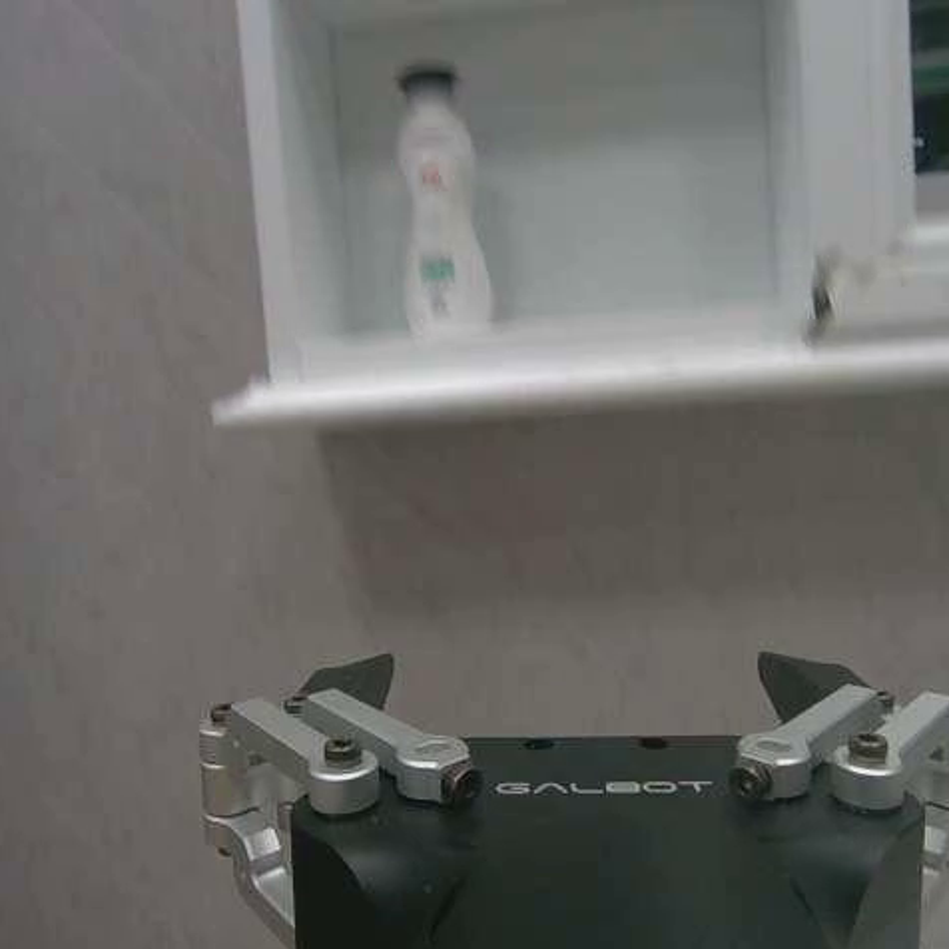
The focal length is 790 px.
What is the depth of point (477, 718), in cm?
53.9
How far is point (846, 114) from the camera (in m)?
0.378
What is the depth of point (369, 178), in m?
0.516
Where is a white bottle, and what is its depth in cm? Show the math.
Position in the image: (447, 280)
Edges: (439, 67), (450, 334)
Size in the image = √((450 - 439)² + (334 - 67)²) = 267 px
Actual size ≈ 15.0 cm
Depth = focal length · actual size / size in the image = 790 · 15.0 / 267 = 44.4 cm
